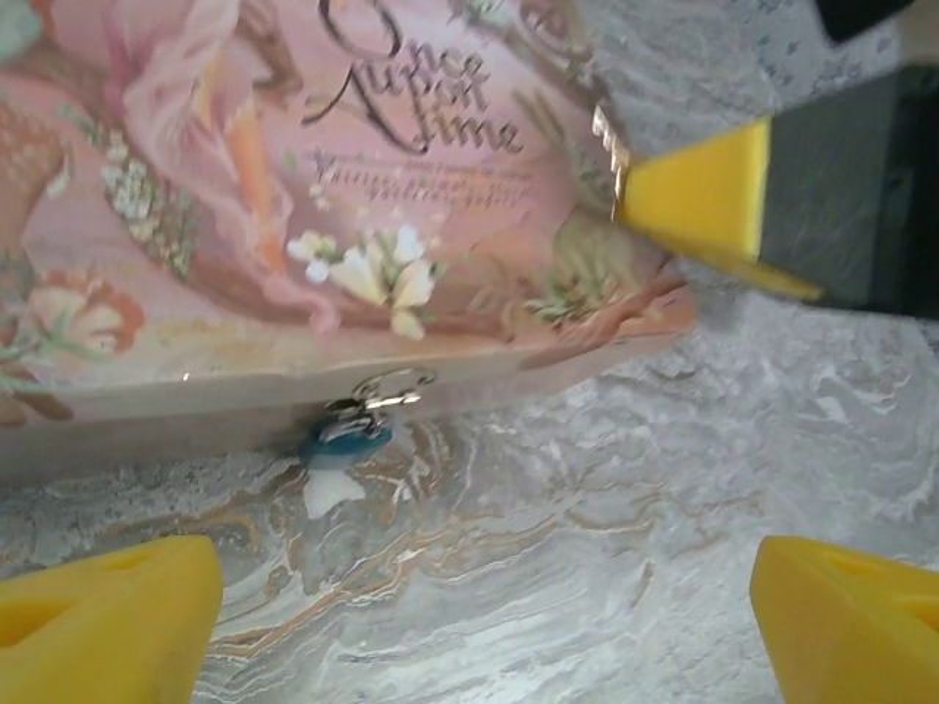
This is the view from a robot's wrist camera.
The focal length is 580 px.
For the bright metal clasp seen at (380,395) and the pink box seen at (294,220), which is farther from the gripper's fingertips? The pink box
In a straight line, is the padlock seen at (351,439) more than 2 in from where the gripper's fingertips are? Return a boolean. True
